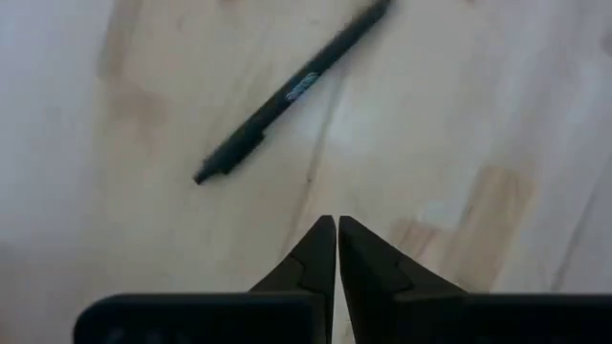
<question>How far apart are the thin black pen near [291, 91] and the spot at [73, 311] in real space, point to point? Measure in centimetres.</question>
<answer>That's roughly 16.6 cm.</answer>
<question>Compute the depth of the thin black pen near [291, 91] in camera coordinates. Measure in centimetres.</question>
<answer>16.5 cm or so.</answer>
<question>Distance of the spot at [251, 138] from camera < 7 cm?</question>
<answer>No</answer>
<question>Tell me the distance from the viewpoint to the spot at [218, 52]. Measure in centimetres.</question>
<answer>Roughly 15.8 cm.</answer>
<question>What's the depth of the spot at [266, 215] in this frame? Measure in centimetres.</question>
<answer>Estimated at 17.4 cm.</answer>
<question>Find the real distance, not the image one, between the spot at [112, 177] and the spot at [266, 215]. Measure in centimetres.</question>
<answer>8.2 cm</answer>
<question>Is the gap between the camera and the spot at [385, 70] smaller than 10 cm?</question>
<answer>No</answer>
